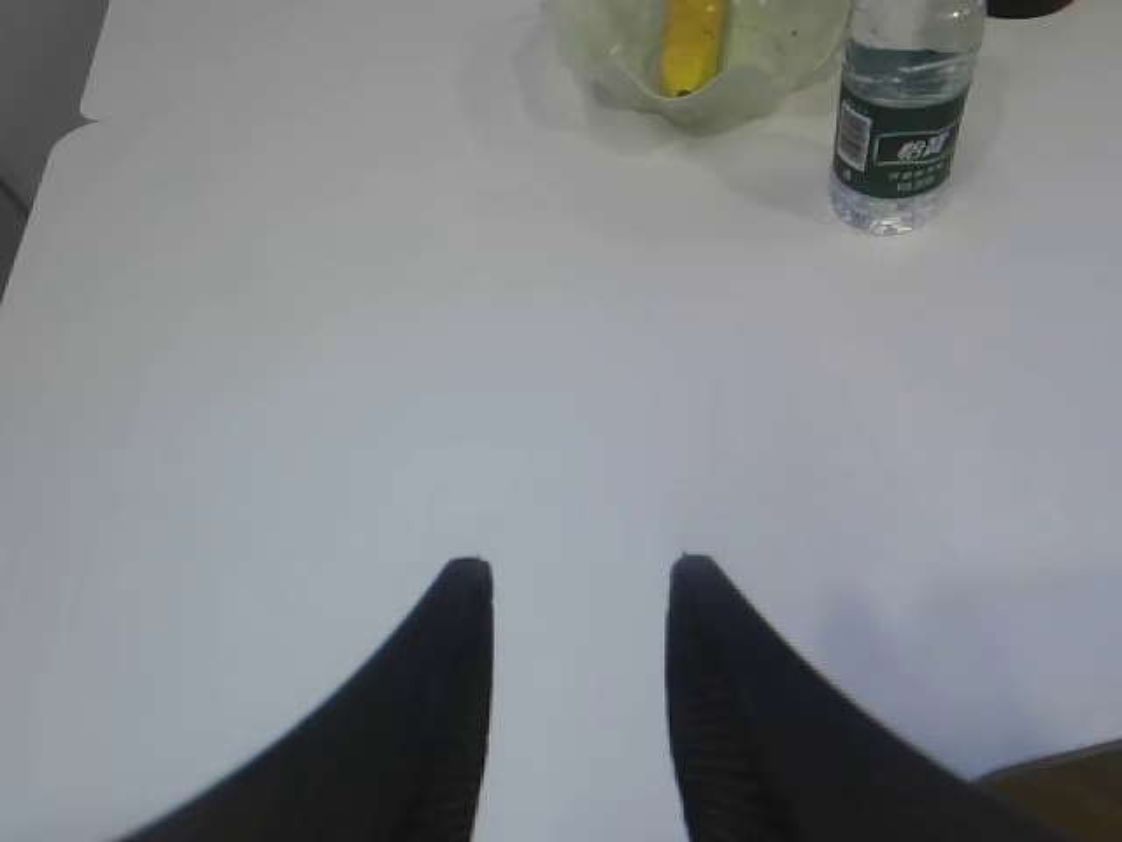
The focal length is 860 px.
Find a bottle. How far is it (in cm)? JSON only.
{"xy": [908, 48], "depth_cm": 39.2}
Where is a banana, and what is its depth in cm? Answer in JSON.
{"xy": [691, 39], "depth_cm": 54.5}
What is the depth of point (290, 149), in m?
0.605
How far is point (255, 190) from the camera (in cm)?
58.2
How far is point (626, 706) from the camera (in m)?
0.339
